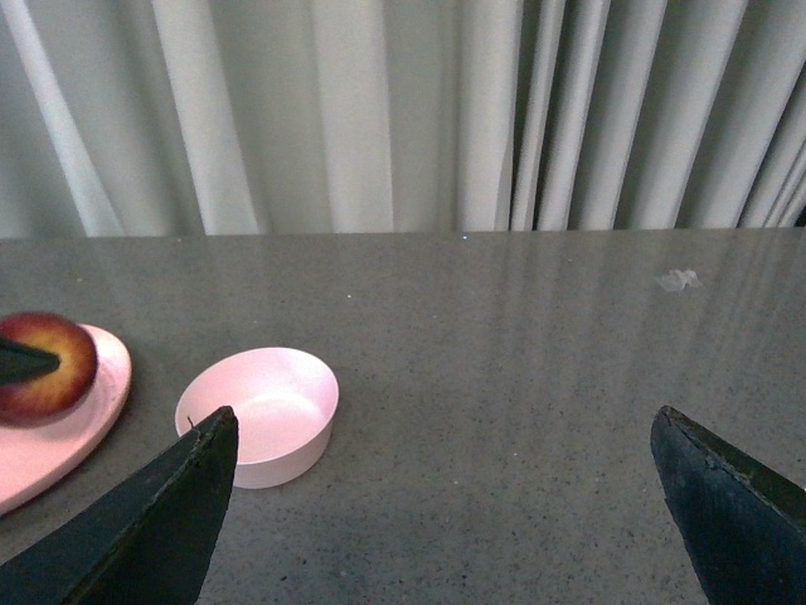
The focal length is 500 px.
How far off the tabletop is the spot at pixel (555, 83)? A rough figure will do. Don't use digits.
Two hundred nine millimetres.

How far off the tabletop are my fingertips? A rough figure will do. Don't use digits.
Two hundred thirty-two millimetres.

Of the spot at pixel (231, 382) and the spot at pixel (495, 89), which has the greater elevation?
The spot at pixel (495, 89).

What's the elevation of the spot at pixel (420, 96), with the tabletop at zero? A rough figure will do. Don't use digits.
One hundred ninety-one millimetres.

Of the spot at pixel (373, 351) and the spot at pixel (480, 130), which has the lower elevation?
The spot at pixel (373, 351).

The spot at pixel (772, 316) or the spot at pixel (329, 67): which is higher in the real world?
The spot at pixel (329, 67).

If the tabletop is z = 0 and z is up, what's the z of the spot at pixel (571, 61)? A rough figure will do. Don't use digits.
Two hundred thirty-five millimetres.

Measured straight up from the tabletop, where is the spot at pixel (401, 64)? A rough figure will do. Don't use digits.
Two hundred thirty millimetres.

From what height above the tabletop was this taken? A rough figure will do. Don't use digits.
Three hundred five millimetres.

